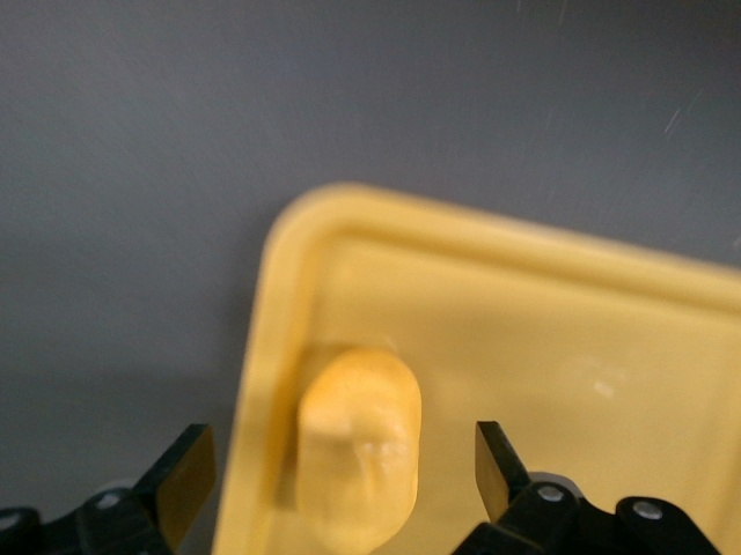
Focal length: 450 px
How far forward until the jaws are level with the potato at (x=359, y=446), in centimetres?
1.8
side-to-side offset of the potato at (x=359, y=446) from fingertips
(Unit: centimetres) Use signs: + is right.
0.4
